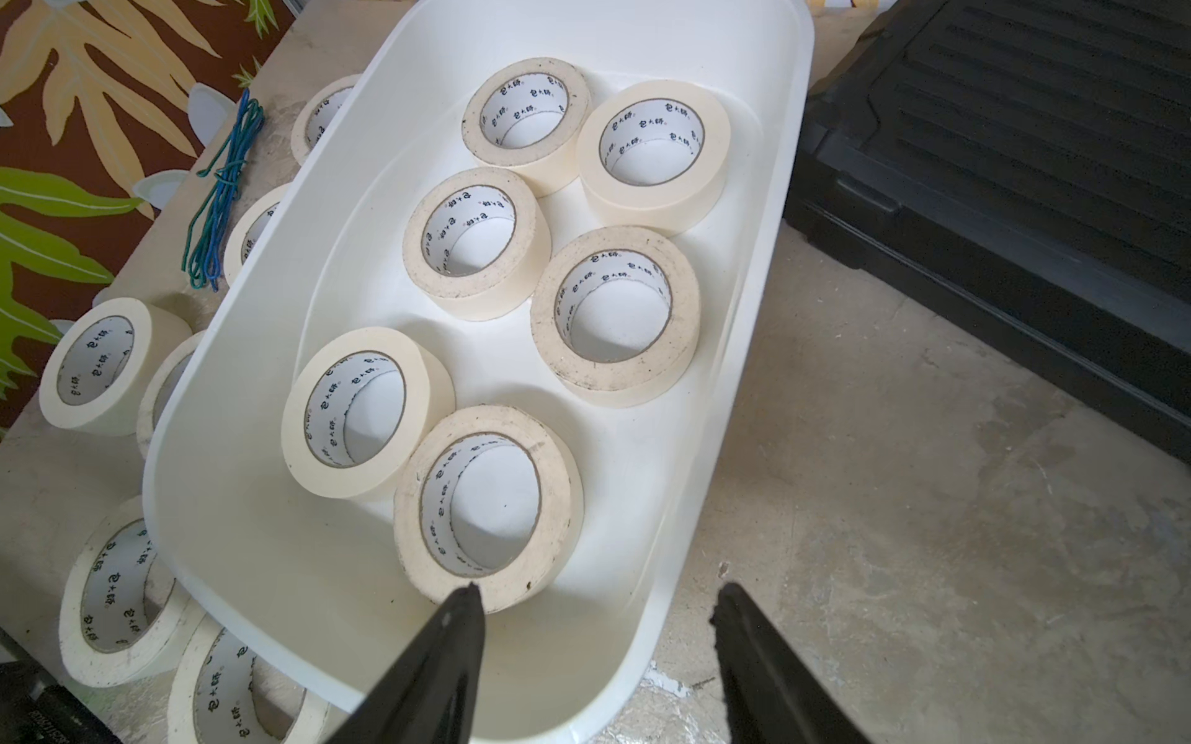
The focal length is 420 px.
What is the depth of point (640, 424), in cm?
28.9
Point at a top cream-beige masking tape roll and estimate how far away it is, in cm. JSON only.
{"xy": [477, 234], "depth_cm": 37.2}
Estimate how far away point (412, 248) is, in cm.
33.3
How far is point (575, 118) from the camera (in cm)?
34.1
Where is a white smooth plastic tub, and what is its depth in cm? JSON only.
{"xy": [283, 559], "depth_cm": 26.4}
